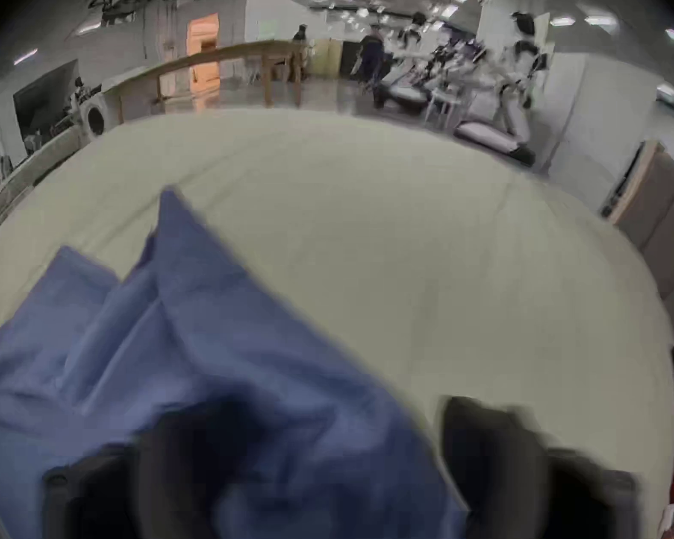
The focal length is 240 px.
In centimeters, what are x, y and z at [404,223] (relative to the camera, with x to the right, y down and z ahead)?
(6.1, -4.3, 21.6)

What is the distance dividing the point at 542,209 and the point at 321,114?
0.520 meters

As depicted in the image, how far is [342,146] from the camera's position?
0.350m

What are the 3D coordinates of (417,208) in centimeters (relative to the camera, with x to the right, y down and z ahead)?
(8.3, -6.5, 23.9)

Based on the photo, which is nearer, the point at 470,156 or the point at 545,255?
the point at 545,255

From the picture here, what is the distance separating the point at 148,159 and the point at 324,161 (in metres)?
0.314

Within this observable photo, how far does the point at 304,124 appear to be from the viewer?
435 millimetres

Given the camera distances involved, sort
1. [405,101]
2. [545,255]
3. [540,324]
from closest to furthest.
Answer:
[540,324]
[545,255]
[405,101]

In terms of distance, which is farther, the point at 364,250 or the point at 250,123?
the point at 250,123

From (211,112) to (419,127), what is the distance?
8.242 feet

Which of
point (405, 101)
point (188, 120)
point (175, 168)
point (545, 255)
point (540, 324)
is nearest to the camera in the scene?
point (540, 324)

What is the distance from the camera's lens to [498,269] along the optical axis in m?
0.188

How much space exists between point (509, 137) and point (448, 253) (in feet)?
6.822

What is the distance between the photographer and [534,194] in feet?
1.185

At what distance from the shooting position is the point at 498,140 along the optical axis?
143.1cm

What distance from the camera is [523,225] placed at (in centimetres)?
25.6

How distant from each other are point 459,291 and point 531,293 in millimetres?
84

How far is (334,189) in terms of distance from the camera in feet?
0.810

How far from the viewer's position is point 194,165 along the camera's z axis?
0.285 m

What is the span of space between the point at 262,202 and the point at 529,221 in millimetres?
345

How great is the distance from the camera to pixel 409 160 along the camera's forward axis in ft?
1.124

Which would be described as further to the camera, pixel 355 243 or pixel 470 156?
pixel 470 156

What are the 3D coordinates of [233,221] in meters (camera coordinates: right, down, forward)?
(-0.090, -0.043, 0.199)
